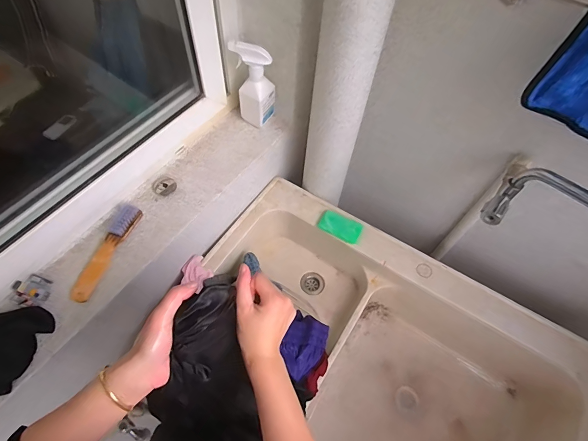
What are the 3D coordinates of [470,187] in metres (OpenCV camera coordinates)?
(0.376, -0.070, 0.769)

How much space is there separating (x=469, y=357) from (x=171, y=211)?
770mm

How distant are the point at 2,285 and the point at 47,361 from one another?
0.482ft

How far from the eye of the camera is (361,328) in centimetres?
91.9

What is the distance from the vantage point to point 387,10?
54.8 cm

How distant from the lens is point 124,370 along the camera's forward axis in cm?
35.5

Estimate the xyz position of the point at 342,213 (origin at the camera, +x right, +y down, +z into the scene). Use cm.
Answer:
(12.2, -1.7, 89.3)

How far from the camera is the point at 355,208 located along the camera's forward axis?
41.72 inches

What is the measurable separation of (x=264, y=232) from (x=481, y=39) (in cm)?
59.8

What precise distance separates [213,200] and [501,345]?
720 millimetres

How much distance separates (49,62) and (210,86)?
4.043 feet

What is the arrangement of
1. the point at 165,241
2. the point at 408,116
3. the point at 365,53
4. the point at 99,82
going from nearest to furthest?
1. the point at 365,53
2. the point at 165,241
3. the point at 408,116
4. the point at 99,82

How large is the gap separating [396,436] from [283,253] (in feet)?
1.707

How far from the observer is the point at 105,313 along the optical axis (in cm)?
60.7

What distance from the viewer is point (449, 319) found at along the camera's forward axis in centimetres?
83.7

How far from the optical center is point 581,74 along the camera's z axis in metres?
0.458

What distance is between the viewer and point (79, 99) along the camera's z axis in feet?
4.366

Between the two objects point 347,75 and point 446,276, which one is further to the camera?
point 446,276

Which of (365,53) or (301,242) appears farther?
(301,242)

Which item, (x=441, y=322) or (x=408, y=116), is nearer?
(x=408, y=116)

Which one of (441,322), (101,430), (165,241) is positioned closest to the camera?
(101,430)

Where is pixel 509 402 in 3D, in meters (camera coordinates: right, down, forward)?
(0.499, 0.424, 0.826)

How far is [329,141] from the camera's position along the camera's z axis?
2.484ft
